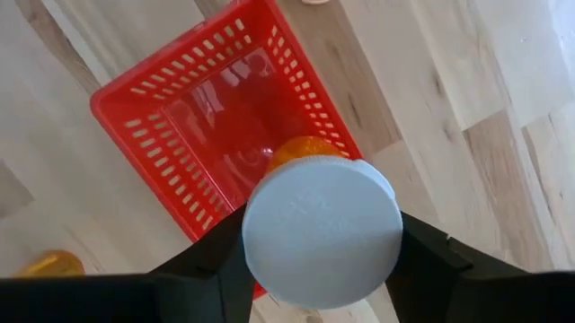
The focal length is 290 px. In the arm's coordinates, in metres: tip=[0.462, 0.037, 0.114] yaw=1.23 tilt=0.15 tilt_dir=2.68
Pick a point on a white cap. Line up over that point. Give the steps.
White cap: at (322, 230)
Where the gripper would land: (319, 211)
Offset right in the picture ≈ -0.004 m
Offset up in the picture ≈ 0.007 m, ignoring height (the point only appears below the landing spot because of the viewpoint)
Picture right, in the arm's axes = (cos(yaw), sin(yaw)) = (cos(1.23), sin(1.23)) = (0.334, 0.942)
Picture up, in the arm's axes = (-sin(yaw), cos(yaw)) = (-0.942, 0.334)
Move = offset right · picture right + offset up · picture up = -0.004 · (0.334, 0.942) + 0.007 · (-0.942, 0.334) = (-0.008, -0.001) m
Goal = tip + move = (0.462, 0.037) + (-0.008, -0.001) = (0.454, 0.036) m
Length of the move = √((-0.008)² + (-0.001)²) = 0.008 m
Lined up already (within 0.02 m)? 0.008 < 0.02, so yes
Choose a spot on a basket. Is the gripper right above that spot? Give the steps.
Basket: at (199, 112)
Where the gripper would land: (319, 211)
Offset right in the picture ≈ -0.075 m
Offset up in the picture ≈ 0.032 m
Picture right, in the arm's axes = (cos(yaw), sin(yaw)) = (cos(1.23), sin(1.23)) = (0.334, 0.942)
Picture up, in the arm's axes = (-sin(yaw), cos(yaw)) = (-0.942, 0.334)
Move = offset right · picture right + offset up · picture up = -0.075 · (0.334, 0.942) + 0.032 · (-0.942, 0.334) = (-0.055, -0.060) m
Goal = tip + move = (0.462, 0.037) + (-0.055, -0.060) = (0.407, -0.023) m
Length of the move = √((-0.055)² + (-0.060)²) = 0.081 m
Lined up (within 0.02 m)? 0.081 ≥ 0.02, so no
